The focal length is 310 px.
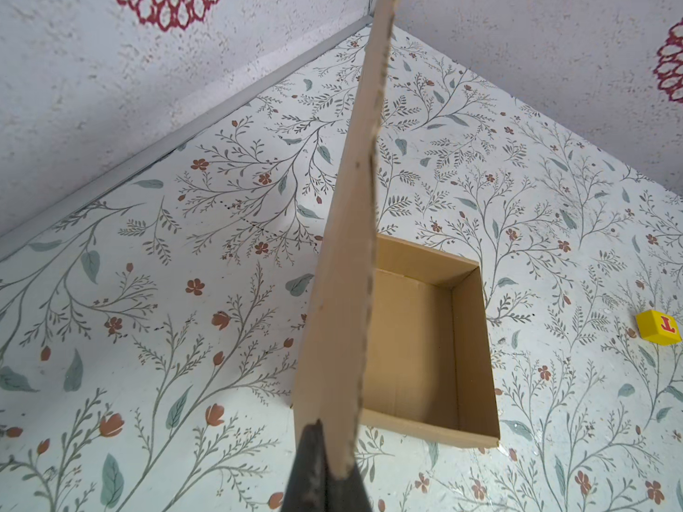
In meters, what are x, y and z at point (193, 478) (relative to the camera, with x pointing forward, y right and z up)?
(0.220, -0.107, -0.151)

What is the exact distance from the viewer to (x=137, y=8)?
290 mm

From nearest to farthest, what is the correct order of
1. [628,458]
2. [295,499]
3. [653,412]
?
[295,499]
[628,458]
[653,412]

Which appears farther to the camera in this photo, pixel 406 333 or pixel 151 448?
pixel 406 333

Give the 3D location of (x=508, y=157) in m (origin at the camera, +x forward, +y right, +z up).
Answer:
(0.484, 0.250, 0.138)

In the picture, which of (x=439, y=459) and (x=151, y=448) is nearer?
(x=151, y=448)

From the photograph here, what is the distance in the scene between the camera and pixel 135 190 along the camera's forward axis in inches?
12.49

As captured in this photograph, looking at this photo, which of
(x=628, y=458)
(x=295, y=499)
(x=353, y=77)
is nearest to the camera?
(x=295, y=499)

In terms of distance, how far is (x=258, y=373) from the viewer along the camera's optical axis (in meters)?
0.262

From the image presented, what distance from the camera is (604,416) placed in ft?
1.031

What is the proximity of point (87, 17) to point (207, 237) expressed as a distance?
198 millimetres

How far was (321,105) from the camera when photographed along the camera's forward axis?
441 mm

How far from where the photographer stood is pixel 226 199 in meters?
0.335

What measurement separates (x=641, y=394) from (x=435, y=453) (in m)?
0.247

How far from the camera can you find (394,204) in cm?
38.5

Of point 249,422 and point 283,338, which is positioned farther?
point 283,338

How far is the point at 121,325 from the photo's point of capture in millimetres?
256

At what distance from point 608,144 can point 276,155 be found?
2.039 ft

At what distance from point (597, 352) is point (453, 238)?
190 mm

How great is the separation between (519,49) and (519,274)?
17.67 inches

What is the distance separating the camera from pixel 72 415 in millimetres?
221

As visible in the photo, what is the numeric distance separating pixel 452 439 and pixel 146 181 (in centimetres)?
36.7

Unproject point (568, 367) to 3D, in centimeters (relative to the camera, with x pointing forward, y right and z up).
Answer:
(33.0, 23.2, -10.8)
